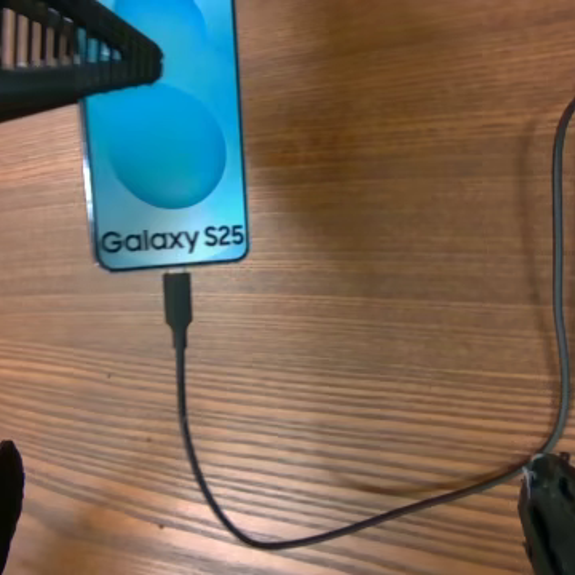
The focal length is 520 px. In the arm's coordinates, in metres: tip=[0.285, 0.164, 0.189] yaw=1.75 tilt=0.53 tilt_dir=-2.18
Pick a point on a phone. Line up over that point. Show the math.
Phone: pixel (162, 128)
Where the gripper would land: (414, 330)
Offset right in the picture ≈ -0.091 m
Offset up in the picture ≈ 0.092 m
Picture right, in the arm's axes = (cos(yaw), sin(yaw)) = (cos(1.75), sin(1.75)) = (-0.178, 0.984)
Picture up, in the arm's axes = (-sin(yaw), cos(yaw)) = (-0.984, -0.178)
Move = offset right * picture right + offset up * picture up = -0.091 * (-0.178, 0.984) + 0.092 * (-0.984, -0.178) = (-0.074, -0.106) m
New position = tip + move = (0.285, 0.164) + (-0.074, -0.106) = (0.211, 0.058) m
Length of the move = sqrt((-0.074)^2 + (-0.106)^2) = 0.129 m
Already lined up (within 0.02 m)? 0.129 >= 0.02, so no
